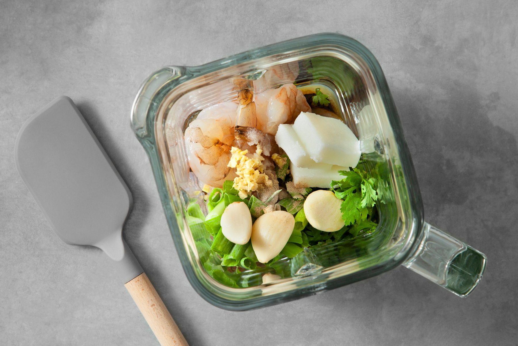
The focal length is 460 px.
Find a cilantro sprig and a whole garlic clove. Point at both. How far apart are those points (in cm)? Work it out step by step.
Cilantro sprig: at (356, 195), depth ~ 27.7 cm
Whole garlic clove: at (271, 234), depth ~ 27.3 cm
Difference across the image ~ 5.6 cm
Depth difference = 27.7 - 27.3 = 0.4 cm
Straight-line distance = sqrt(difference across the image**2 + depth difference**2) = sqrt(5.6**2 + 0.4**2) = 5.6 cm
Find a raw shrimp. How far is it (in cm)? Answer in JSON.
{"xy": [211, 144], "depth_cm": 28.1}
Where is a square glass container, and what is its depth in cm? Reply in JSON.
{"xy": [377, 147], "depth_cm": 26.9}
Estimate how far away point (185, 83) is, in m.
0.271
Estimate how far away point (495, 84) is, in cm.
35.1
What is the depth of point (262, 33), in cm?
35.5
